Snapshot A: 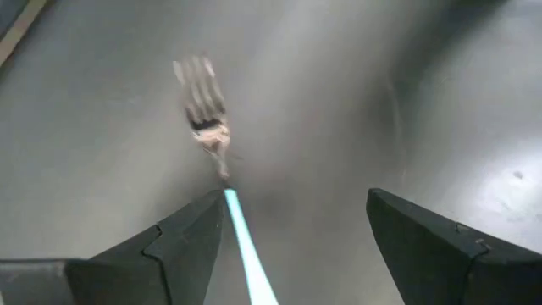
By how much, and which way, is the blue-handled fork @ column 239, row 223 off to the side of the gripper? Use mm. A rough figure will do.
30 left
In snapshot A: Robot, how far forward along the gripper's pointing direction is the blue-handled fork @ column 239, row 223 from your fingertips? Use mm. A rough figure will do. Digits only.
40
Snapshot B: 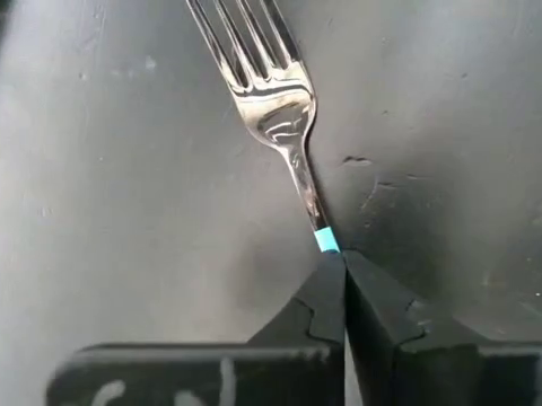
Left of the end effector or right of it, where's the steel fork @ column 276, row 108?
left
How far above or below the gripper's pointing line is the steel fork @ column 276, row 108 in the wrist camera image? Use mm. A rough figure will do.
47 up
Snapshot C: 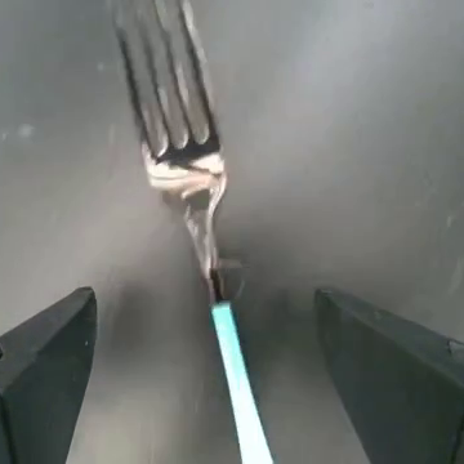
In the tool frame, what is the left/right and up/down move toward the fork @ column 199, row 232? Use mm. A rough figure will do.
3 left, 18 up
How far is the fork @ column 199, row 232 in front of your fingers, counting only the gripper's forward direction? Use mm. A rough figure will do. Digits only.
10
